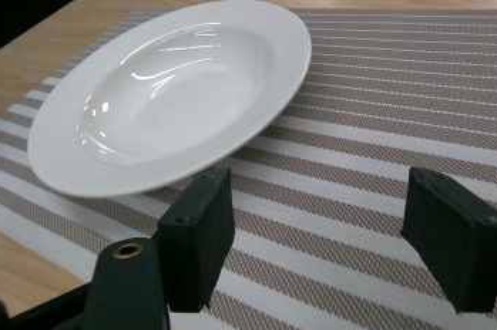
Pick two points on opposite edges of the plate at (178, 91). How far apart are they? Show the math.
Real span ≈ 20.3 cm
Edge pixels: (32, 167), (307, 29)
Span in the image = √((307 − 32)² + (167 − 29)²) = 308 px
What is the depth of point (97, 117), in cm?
24.5
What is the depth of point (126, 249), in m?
0.068
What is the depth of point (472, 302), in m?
0.073
